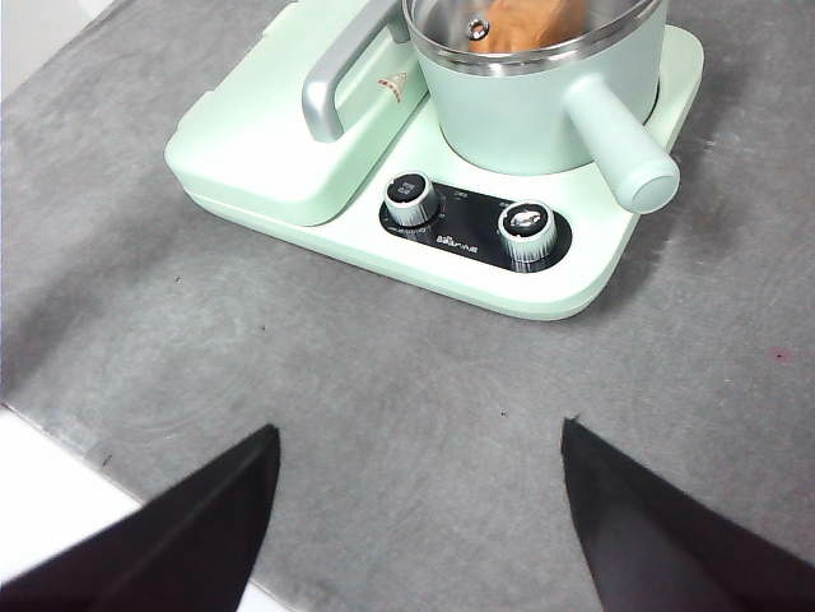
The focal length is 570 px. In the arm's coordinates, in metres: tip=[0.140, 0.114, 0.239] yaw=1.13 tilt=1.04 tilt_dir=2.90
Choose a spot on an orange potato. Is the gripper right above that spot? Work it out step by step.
Orange potato: pixel (529, 19)
Where the gripper would land: below the picture
Offset right in the picture: about 0.043 m
Offset up in the picture: about 0.284 m
Picture right, in the arm's axes = (cos(yaw), sin(yaw)) = (cos(1.13), sin(1.13)) = (0.427, 0.904)
Picture up, in the arm's axes = (-sin(yaw), cos(yaw)) = (-0.904, 0.427)
Move = offset right * picture right + offset up * picture up = 0.043 * (0.427, 0.904) + 0.284 * (-0.904, 0.427) = (-0.238, 0.160) m
New position = tip + move = (0.140, 0.114) + (-0.238, 0.160) = (-0.098, 0.274) m
Length of the move = sqrt((-0.238)^2 + 0.160^2) = 0.287 m
Lined up (within 0.02 m)? 0.287 >= 0.02, so no
